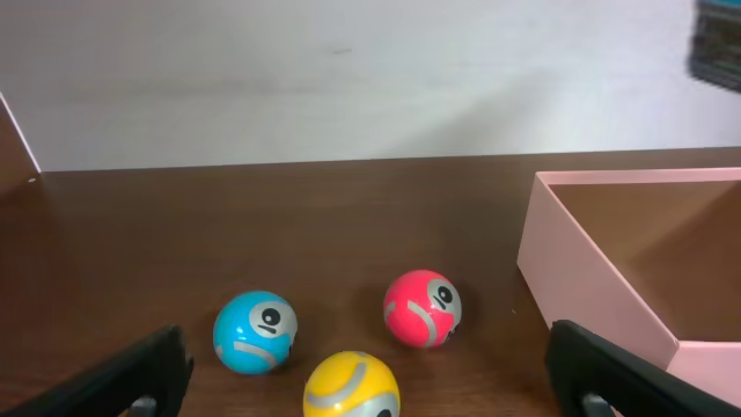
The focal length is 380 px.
**Question:** Would the blue ball at column 256, row 326 get closer to the centre if the camera's view shifted left?
A: yes
B: no
**Answer:** A

**Question:** Shifting my gaze from the red ball at column 423, row 308 to the blue ball at column 256, row 326 in this shot, do my eyes move left or right?
A: left
B: right
**Answer:** A

**Question:** Scanning the photo from top to bottom, which of the yellow ball at column 351, row 389 or the blue ball at column 256, row 326 would you reach first?
A: the blue ball
B: the yellow ball
**Answer:** A

